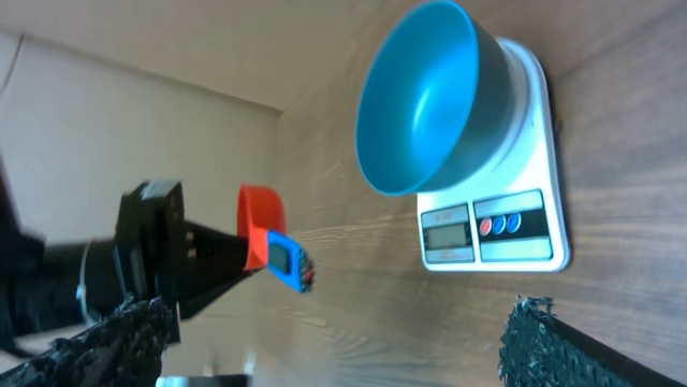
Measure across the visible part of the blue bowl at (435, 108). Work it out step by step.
True size ≈ 15.7 cm
Edges: (372, 185), (486, 33)
Apparent size = sqrt((486 - 372)^2 + (185 - 33)^2) = 190 px
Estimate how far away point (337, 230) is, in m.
0.604
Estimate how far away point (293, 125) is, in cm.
92.0
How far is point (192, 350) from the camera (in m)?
0.881
